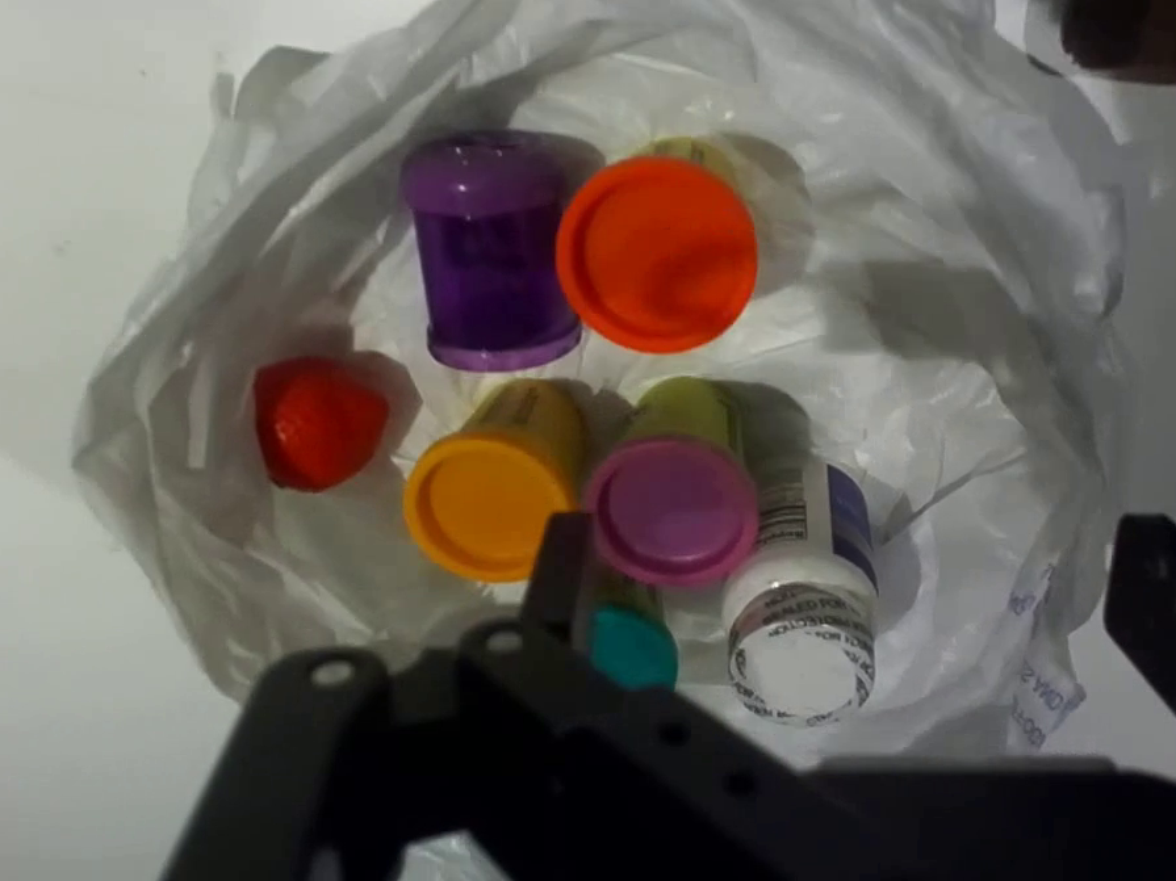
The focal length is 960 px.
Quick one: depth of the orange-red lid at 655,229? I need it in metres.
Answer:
about 0.240 metres
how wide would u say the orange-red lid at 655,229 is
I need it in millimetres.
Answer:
about 50 millimetres
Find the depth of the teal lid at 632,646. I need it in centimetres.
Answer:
about 29.9 centimetres
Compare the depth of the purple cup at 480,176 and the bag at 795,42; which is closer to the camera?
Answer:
the bag
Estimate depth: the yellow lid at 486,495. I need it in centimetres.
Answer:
about 28.4 centimetres
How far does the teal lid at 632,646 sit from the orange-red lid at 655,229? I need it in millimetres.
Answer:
about 132 millimetres
